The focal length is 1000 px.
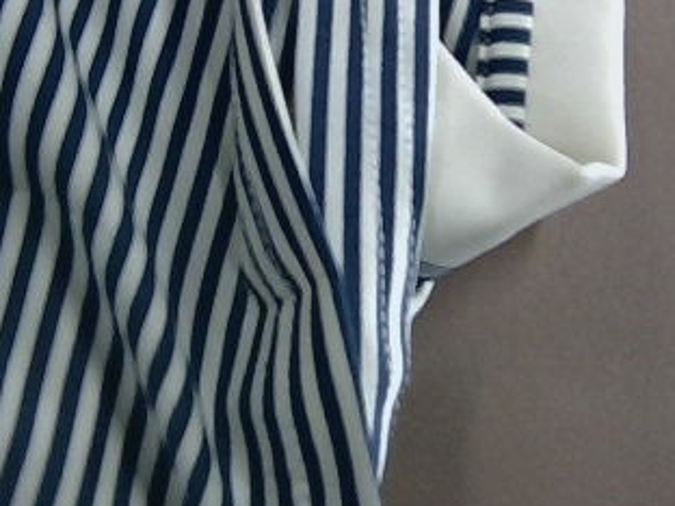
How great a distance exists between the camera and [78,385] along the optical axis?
174mm

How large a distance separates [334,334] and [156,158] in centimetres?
4.7

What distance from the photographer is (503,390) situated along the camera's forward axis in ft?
0.656

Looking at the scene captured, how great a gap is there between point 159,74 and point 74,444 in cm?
6.7

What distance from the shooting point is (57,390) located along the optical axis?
0.567 ft

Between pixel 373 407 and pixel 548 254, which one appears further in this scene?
pixel 548 254

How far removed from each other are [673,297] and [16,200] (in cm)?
13.3

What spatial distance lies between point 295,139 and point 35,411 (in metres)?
0.063

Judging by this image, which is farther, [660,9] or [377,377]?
[660,9]

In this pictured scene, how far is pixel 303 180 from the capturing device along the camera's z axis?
0.558ft

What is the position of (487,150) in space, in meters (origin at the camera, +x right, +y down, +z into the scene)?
(0.028, -0.019, 0.185)

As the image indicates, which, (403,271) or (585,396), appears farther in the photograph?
(585,396)

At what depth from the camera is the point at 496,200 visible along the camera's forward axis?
0.184m

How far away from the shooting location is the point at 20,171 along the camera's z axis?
176 millimetres

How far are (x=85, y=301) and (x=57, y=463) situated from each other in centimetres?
2.7

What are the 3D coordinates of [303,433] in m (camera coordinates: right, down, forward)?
(-0.006, 0.030, 0.170)

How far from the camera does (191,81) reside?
18.5 centimetres

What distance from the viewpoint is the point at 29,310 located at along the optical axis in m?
0.174

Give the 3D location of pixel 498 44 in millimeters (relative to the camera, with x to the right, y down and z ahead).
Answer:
(33, -42, 199)

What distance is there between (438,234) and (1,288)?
77 millimetres

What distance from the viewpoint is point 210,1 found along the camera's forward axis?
0.188 m
